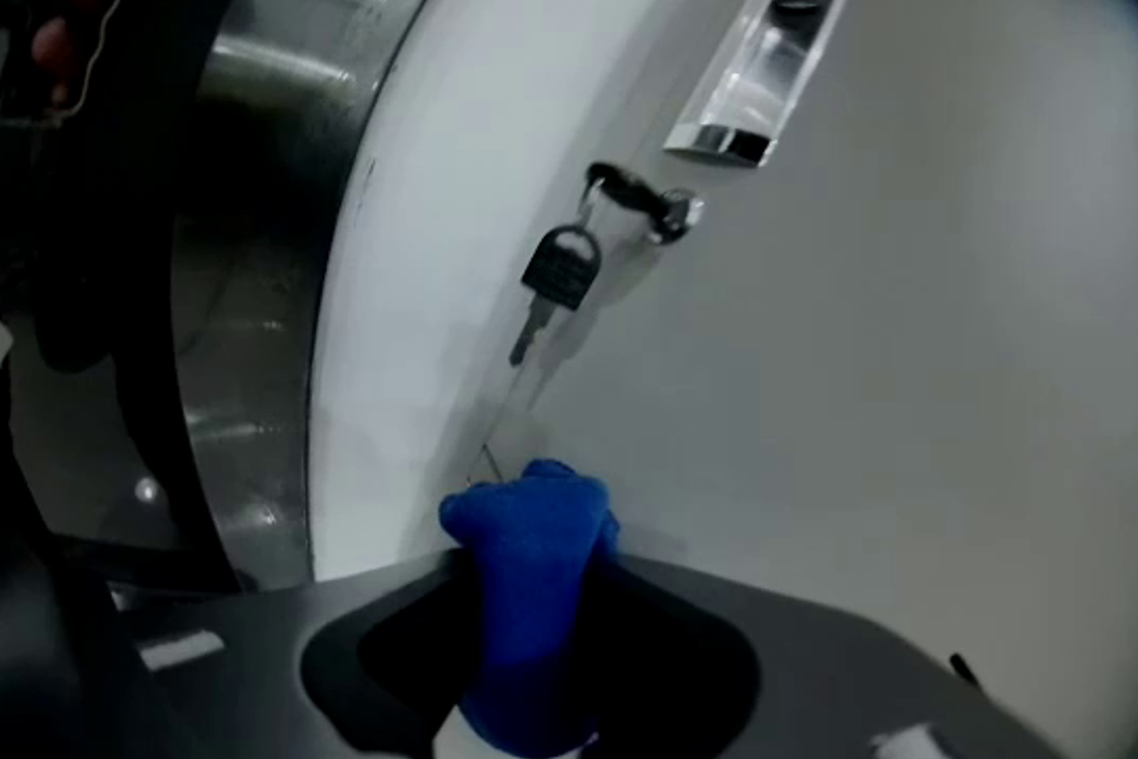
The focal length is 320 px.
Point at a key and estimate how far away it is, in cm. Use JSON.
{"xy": [563, 266], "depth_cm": 10.3}
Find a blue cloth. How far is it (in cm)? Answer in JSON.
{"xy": [532, 532], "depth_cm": 7.9}
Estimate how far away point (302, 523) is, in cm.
21.0
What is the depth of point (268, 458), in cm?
16.3
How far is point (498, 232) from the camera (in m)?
0.171
